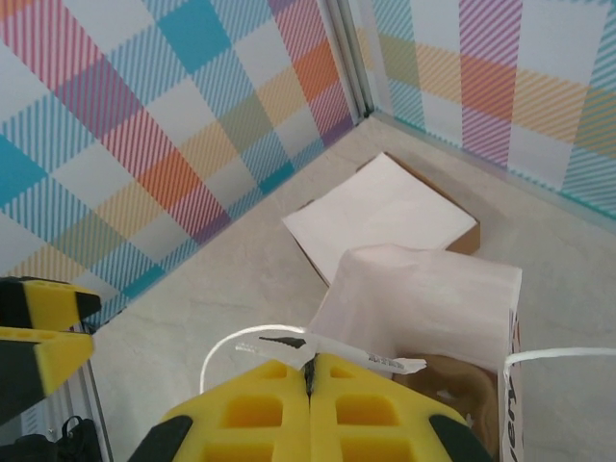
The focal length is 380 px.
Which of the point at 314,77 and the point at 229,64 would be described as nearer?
the point at 229,64

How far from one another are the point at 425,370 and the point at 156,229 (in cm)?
53.3

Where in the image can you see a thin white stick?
(363, 359)

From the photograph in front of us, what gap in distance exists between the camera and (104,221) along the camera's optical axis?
0.648m

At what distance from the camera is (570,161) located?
50.3 centimetres

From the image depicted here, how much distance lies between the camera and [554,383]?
40.5cm

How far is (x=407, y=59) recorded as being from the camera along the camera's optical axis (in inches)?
24.89

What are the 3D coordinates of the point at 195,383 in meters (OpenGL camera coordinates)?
(-0.158, -0.222, -0.553)

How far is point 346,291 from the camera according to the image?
282 millimetres

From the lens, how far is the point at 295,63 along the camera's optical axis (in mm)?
700

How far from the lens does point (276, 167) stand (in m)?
0.802

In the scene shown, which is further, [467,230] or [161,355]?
[161,355]

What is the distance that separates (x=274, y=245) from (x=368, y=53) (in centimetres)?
40.5

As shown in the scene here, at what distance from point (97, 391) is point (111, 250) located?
0.238 meters

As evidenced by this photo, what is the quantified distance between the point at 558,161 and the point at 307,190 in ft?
1.309

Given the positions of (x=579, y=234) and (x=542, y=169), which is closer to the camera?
(x=579, y=234)

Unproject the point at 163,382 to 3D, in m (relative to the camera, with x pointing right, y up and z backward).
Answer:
(-0.214, -0.229, -0.573)

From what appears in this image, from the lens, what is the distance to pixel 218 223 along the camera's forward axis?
793 millimetres
